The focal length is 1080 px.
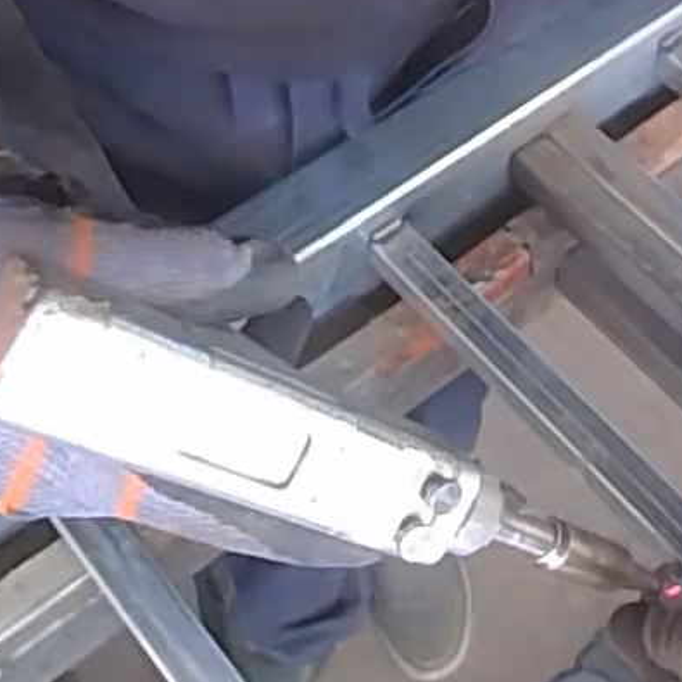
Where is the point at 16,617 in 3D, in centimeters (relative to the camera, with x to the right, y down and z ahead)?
(-11.8, 10.3, 42.7)

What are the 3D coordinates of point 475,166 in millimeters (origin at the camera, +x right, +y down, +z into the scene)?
(62, -79, 487)

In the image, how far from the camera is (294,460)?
0.283 m

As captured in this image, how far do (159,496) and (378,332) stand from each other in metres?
0.195

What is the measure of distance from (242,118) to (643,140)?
0.199m

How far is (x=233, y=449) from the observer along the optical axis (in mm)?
274

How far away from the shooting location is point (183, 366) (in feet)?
0.857

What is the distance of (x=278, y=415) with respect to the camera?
27.7cm

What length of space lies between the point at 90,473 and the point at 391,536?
80mm

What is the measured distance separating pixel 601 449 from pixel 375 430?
0.509 ft

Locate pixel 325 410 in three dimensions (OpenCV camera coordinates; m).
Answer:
(-0.003, 0.018, 0.283)

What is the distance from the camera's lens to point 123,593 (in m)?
0.397

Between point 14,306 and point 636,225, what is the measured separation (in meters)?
0.295

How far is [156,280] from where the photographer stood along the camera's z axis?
29.1cm

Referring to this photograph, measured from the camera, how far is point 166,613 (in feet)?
1.293

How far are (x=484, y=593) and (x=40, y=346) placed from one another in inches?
41.36

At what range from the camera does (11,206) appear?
29.0cm

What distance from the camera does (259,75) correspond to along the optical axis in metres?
0.432
